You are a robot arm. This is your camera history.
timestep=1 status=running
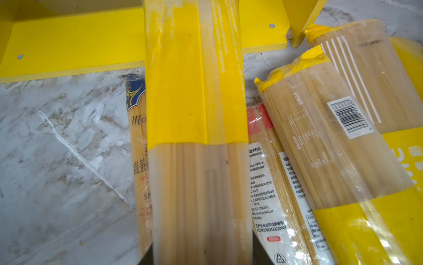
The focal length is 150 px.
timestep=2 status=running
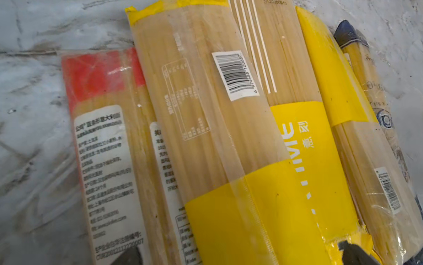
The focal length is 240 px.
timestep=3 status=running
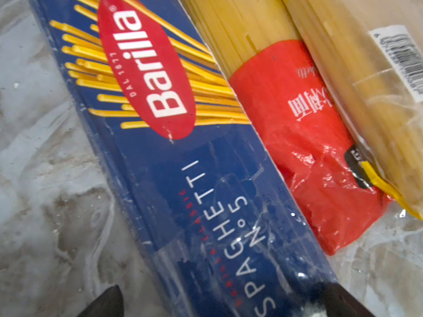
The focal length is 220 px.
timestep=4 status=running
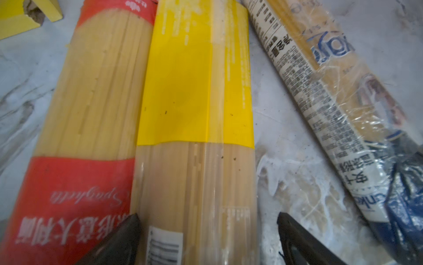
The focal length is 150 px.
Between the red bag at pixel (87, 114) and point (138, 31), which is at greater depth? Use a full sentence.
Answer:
Of the red bag at pixel (87, 114) and point (138, 31), the more distant from the viewpoint is point (138, 31).
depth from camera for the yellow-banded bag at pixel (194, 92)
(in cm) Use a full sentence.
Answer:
The picture puts the yellow-banded bag at pixel (194, 92) at a depth of 10 centimetres.
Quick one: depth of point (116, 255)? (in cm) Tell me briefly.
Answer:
Looking through the camera, point (116, 255) is about 7 centimetres away.
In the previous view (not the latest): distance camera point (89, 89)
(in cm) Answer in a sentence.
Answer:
The distance from the camera to point (89, 89) comes out to 11 centimetres.
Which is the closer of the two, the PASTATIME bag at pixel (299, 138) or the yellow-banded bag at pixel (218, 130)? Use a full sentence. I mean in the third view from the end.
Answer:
Between the PASTATIME bag at pixel (299, 138) and the yellow-banded bag at pixel (218, 130), the one that comes first in depth is the yellow-banded bag.
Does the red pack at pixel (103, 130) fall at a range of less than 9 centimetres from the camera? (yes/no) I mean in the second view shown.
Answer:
No.
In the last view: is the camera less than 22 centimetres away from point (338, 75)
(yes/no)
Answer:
Yes.
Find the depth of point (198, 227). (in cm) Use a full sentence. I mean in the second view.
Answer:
The estimated depth of point (198, 227) from the camera is 15 centimetres.
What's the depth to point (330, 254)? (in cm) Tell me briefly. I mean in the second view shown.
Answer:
The range from the camera to point (330, 254) is 17 centimetres.
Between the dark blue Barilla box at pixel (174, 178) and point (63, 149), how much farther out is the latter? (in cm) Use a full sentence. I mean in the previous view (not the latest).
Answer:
The front-to-back separation from the dark blue Barilla box at pixel (174, 178) back to point (63, 149) is 3 centimetres.
